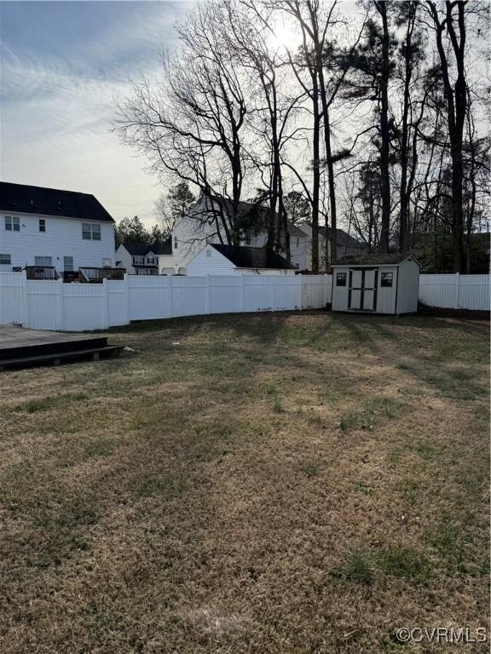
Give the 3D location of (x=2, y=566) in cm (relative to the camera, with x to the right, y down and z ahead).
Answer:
(-129, 127, 218)

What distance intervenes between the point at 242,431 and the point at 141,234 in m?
75.4

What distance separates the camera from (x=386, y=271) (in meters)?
15.8

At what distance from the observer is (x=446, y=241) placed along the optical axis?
20750 mm

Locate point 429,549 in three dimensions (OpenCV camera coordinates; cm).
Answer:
(106, 128, 238)

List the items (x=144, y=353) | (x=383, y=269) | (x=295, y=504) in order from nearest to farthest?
(x=295, y=504) → (x=144, y=353) → (x=383, y=269)

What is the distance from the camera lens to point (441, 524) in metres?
2.61

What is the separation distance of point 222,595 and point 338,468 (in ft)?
5.23

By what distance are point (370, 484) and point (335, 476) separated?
0.26 metres

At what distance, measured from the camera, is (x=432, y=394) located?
559cm

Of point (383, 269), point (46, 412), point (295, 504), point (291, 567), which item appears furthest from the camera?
point (383, 269)

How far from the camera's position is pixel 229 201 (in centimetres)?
2744

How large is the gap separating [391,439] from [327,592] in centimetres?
215

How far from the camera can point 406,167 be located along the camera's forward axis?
68.8ft

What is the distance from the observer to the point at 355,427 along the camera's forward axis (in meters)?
4.21

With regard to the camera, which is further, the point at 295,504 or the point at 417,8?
the point at 417,8

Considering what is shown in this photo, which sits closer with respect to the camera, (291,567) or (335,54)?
(291,567)

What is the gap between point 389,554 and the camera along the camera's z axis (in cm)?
232

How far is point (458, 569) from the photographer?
2.22 m

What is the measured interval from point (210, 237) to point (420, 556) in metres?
29.2

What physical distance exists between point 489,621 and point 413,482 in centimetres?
125

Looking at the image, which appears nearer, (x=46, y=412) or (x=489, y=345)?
(x=46, y=412)

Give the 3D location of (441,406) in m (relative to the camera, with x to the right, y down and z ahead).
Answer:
(2.38, 0.97, 5.02)
